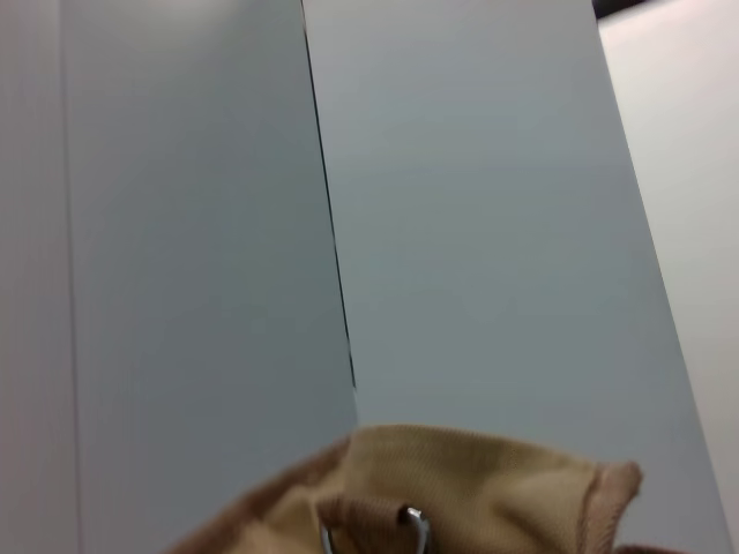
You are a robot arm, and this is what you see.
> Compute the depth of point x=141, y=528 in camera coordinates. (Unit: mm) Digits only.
561
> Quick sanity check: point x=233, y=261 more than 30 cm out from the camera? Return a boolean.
true
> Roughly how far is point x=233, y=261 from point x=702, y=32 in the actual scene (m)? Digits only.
0.698
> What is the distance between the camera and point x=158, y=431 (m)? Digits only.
0.593
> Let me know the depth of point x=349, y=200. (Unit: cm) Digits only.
92.3
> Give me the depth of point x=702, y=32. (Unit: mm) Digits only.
942
